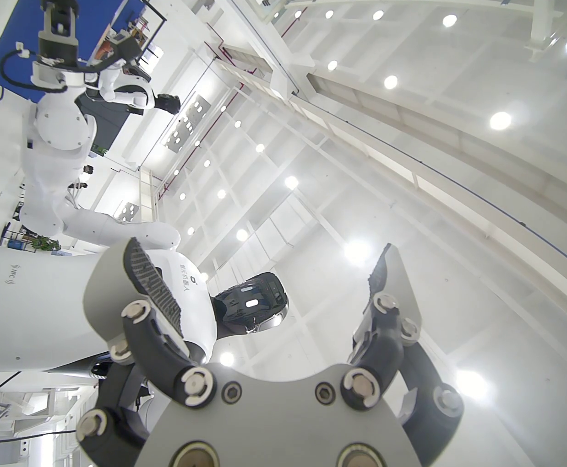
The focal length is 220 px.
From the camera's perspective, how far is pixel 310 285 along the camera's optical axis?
4.305 metres

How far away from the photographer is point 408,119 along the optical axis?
392.7 cm

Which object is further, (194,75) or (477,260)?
(194,75)

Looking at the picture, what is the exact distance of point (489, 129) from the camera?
284.6 centimetres

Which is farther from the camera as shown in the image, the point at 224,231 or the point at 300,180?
the point at 224,231

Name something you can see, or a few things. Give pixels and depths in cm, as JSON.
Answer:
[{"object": "ceiling", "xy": [263, 255], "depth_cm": 525.9}]

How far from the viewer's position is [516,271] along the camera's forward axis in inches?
99.63

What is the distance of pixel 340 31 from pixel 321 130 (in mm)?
2613

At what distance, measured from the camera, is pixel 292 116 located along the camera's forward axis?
6206mm

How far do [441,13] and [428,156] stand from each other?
2.991 m

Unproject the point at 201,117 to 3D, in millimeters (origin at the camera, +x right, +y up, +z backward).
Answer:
(-3055, 4351, -8113)

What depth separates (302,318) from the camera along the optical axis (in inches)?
158.90

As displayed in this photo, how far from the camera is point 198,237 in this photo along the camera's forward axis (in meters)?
6.825

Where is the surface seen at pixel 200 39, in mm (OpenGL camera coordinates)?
(-2607, 6107, -6654)

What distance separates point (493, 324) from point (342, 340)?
2044 mm

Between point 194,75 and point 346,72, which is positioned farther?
point 194,75

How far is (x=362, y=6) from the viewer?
16.817ft

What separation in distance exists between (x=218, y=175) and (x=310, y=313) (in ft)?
17.511
